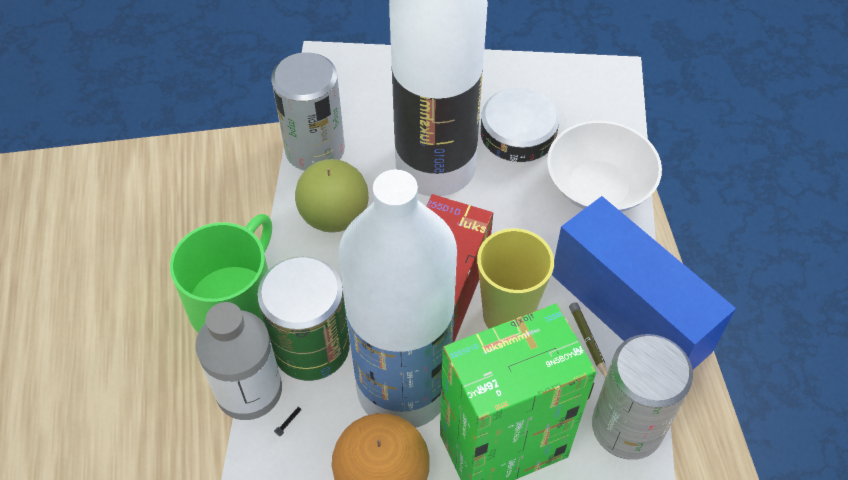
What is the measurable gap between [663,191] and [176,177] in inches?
53.47

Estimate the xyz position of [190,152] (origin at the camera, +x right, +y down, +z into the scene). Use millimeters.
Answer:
(-258, -97, 1073)

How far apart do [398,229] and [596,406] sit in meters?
0.306

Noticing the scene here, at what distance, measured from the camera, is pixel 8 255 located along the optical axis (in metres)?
0.998

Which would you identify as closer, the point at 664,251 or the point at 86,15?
the point at 664,251

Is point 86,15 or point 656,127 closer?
point 656,127

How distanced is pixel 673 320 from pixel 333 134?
1.306 ft

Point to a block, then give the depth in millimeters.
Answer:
(637, 282), 879 millimeters

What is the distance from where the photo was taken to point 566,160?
104.9 centimetres

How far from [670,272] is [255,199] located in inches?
17.26

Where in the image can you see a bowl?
(604, 164)

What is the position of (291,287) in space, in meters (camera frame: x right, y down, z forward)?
(-0.116, 0.041, 0.848)

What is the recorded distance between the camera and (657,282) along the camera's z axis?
87.9 centimetres

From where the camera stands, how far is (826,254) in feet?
6.755

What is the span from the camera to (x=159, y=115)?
2275 mm

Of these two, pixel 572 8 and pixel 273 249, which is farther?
pixel 572 8

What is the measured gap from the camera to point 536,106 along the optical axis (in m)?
1.064

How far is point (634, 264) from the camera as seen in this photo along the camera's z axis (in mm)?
889

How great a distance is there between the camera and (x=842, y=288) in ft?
6.601
